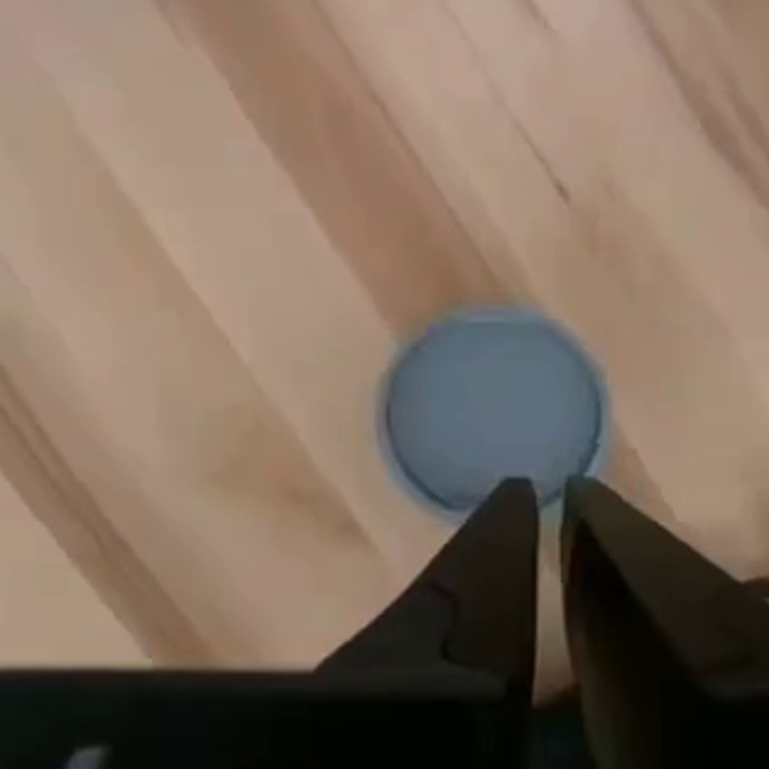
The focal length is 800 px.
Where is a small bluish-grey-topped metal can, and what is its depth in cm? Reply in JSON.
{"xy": [495, 407], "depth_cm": 26.3}
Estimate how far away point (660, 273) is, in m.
0.260
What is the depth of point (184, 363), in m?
0.260
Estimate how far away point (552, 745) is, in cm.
25.9
